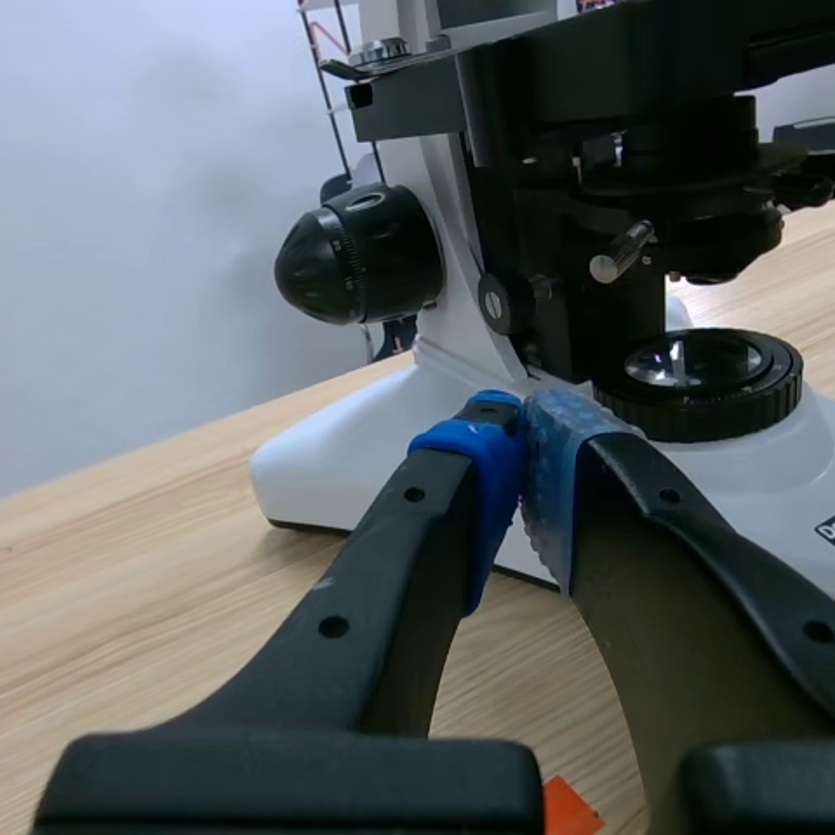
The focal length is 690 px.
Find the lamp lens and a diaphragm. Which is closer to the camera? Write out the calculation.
Lamp lens: at (700, 366), depth ≈ 21.5 cm
Diaphragm: at (667, 199), depth ≈ 16.5 cm
Comparison: 16.5 < 21.5
Answer: diaphragm
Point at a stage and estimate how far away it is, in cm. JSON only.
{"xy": [806, 39], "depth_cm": 12.0}
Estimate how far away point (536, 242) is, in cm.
22.0
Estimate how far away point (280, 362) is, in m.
1.432
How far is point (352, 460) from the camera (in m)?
0.290
